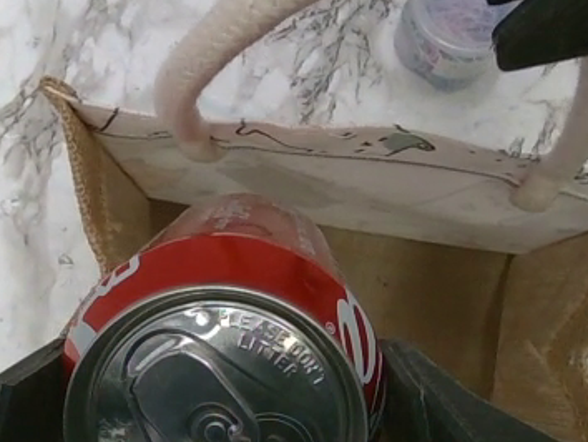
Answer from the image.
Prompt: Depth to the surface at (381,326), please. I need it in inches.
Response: Close to 13.9 in.

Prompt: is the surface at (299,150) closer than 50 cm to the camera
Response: Yes.

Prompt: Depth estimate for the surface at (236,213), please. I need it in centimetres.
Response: Depth: 15.1 cm.

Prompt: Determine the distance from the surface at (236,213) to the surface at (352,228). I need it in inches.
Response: 7.9 in or so.

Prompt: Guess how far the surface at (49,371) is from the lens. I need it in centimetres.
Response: That's 12.0 cm.

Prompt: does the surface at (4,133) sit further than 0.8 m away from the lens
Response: No.

